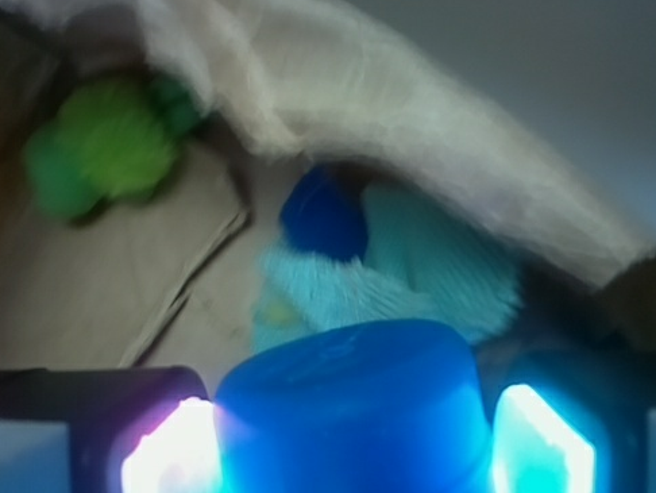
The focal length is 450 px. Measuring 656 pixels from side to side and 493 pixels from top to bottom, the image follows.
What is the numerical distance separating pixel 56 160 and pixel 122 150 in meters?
0.027

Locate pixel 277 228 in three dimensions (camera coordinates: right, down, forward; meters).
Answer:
(-0.020, -0.007, 0.176)

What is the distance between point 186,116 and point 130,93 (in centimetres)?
2.2

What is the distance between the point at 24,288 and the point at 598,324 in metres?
0.219

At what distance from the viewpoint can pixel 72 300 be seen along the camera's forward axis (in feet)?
0.601

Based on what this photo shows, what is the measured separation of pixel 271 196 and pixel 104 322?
0.085 m

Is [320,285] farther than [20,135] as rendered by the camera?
No

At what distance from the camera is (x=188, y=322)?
0.177 m

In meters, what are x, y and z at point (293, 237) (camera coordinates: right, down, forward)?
(-0.011, -0.003, 0.145)

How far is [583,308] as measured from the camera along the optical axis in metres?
0.135

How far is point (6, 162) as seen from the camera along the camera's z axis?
192 millimetres

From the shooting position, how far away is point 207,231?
0.181 metres

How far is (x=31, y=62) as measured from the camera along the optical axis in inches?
7.22

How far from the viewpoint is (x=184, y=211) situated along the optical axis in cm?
18.4

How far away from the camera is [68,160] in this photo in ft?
0.549

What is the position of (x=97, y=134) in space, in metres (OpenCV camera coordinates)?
(-0.086, -0.042, 0.164)

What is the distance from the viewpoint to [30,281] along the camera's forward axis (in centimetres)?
18.6

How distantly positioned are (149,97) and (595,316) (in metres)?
0.174

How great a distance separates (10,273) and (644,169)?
0.808 feet
